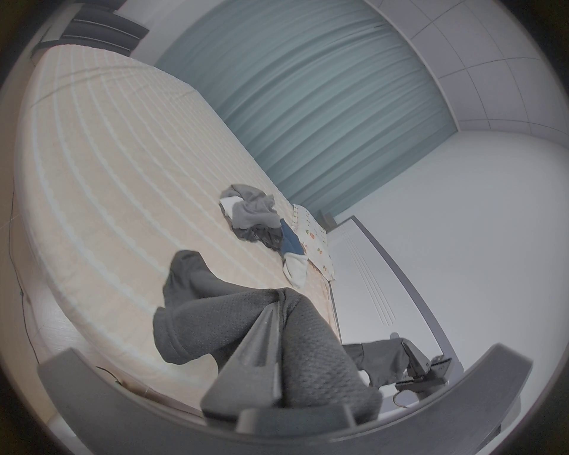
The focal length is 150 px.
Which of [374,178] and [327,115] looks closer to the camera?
[327,115]

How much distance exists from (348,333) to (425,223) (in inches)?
33.90

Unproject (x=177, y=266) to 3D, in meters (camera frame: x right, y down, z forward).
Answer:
(-0.202, 0.074, 0.252)

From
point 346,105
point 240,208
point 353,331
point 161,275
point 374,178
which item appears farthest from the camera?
point 374,178

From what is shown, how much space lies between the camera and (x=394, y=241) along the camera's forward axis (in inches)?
35.68

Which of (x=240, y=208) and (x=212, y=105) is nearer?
(x=240, y=208)

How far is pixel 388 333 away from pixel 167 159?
1.073 meters

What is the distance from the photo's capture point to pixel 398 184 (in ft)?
4.579

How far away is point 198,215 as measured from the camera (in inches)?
16.02

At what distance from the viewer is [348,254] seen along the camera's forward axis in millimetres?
1097

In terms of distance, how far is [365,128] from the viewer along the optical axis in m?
1.383

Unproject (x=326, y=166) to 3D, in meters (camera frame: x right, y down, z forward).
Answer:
(0.469, -0.674, 1.613)

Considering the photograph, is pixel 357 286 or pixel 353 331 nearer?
pixel 353 331

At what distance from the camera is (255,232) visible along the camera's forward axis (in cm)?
56.9

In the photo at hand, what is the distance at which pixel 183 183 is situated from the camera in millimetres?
415

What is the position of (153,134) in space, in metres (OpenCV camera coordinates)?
(-0.445, -0.314, 0.374)

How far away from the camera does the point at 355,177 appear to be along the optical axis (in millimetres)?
1631

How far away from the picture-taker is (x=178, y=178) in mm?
403

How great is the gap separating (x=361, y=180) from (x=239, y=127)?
151.9cm

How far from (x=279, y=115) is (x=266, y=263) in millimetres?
1584

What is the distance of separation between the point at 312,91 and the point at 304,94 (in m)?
0.093

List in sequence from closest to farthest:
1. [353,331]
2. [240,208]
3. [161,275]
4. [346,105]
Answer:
1. [161,275]
2. [240,208]
3. [353,331]
4. [346,105]

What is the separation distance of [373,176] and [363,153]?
301 millimetres
